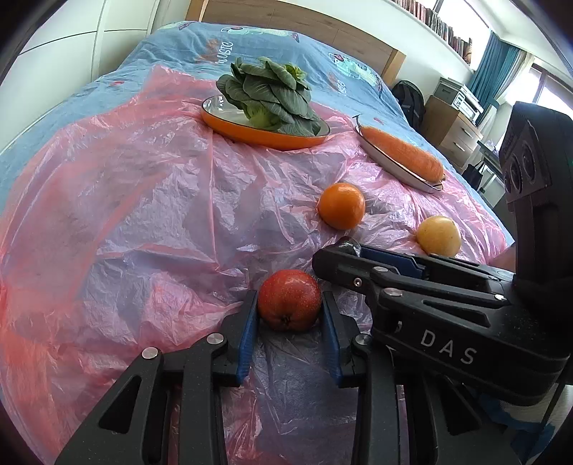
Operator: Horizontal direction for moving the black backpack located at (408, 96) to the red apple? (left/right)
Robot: left
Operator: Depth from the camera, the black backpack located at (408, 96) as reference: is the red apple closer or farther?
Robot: closer
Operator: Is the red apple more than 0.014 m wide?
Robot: yep
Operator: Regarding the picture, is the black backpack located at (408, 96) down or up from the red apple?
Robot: up
